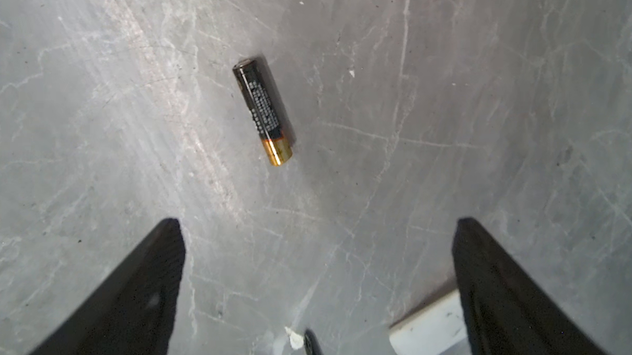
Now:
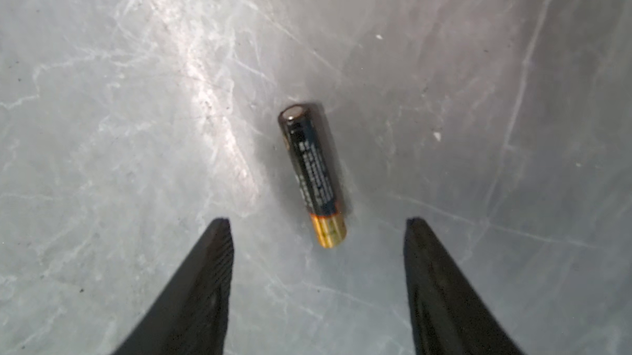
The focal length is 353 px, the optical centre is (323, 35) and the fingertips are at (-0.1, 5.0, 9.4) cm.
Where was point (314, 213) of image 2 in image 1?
[265, 138]
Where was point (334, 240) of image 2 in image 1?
[283, 159]
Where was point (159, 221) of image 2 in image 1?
[144, 169]
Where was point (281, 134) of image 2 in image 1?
[236, 83]
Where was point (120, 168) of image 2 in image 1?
[110, 127]
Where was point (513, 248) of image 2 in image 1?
[419, 156]
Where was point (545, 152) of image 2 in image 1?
[429, 77]
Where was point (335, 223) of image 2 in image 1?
[282, 145]
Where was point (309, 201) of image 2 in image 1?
[260, 129]
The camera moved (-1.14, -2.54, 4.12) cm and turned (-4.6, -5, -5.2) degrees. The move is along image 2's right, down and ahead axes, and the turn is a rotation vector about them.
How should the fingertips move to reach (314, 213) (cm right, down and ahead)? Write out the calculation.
Match in image 1: (265, 138)
Lens distortion: small
Without the rotation = (265, 138) rotated by (4.6, 5, 5.2) degrees = (290, 103)
Disparity in y = 103 − 213 = -110 px
Pixels from centre = 103 − 35 = 68 px
Depth = (focal length × move down − pixels from centre × move ahead) ÷ disparity = (353 × (-2.54) − 68 × 4.12) ÷ (-110) = (-896.62 − 280.16) ÷ (-110) = -1176.78 ÷ (-110) = 10.7 cm
Right of the camera ≈ -0.3 cm
Down from the camera ≈ 5.1 cm
From the fingertips = (right, down, depth) − fingertips = (-0.3, 5.1, 10.7) − (-0.1, 5.0, 9.4) = (-0.2, 0.1, 1.3) cm
Between the fingers? maybe
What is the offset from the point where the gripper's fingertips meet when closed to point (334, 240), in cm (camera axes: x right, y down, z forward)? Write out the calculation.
Match in image 1: (283, 159)
Lens distortion: small
Without the rotation = (283, 159) rotated by (4.6, 5, 5.2) degrees = (305, 125)
Disparity in y = 125 − 240 = -115 px
Pixels from centre = 125 − 35 = 90 px
Depth = (focal length × move down − pixels from centre × move ahead) ÷ disparity = (353 × (-2.54) − 90 × 4.12) ÷ (-115) = (-896.62 − 370.8) ÷ (-115) = -1267.42 ÷ (-115) = 11.0 cm
Right of the camera ≈ 0.3 cm
Down from the camera ≈ 6.0 cm
From the fingertips = (right, down, depth) − fingertips = (0.3, 6.0, 11.0) − (-0.1, 5.0, 9.4) = (0.4, 1.0, 1.6) cm
Between the fingers? maybe
